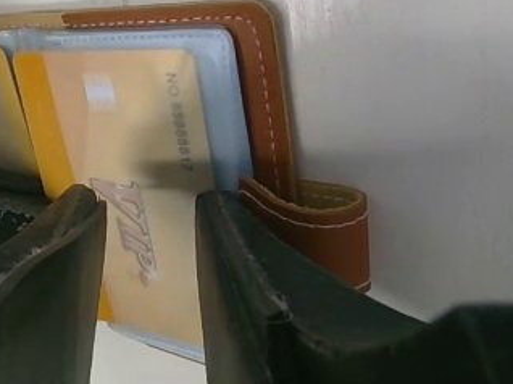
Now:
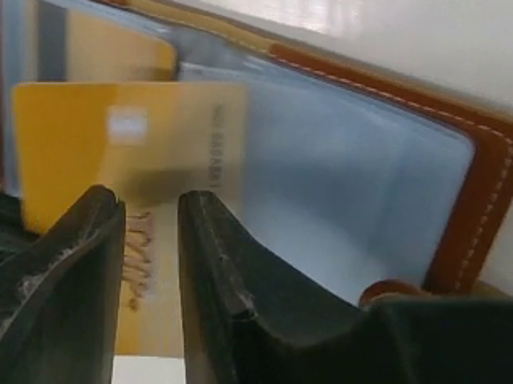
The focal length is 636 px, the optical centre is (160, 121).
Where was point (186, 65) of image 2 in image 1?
moved
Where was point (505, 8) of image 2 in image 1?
[494, 18]
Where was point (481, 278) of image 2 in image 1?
hidden
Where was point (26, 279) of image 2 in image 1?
on the gripper
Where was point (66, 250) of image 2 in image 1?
on the gripper
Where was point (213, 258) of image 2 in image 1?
on the gripper
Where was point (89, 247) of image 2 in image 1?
on the gripper
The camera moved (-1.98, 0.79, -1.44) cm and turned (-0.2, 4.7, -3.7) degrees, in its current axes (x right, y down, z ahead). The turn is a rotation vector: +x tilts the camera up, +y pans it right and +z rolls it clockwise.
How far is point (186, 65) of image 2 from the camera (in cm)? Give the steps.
Same point in image 1: it moved, so can't triangulate
Estimated depth ≈ 16.2 cm
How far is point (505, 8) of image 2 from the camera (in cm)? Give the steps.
Same point in image 1: (494, 18)
Lens distortion: small
With the camera's turn undone = (494, 18) rotated by (0.2, -4.7, 3.7) degrees = (436, 39)
Parallax in x = 436 - 505 = -69 px
Pixels from centre = 436 - 160 = 276 px
Depth = (focal length · move right - pixels from centre · move ahead) / parallax = (636 · (-1.98) - 276 · (-1.44)) / (-69) = (-1259.28 - (-397.44)) / (-69) = -861.84 / (-69) = 12.5 cm
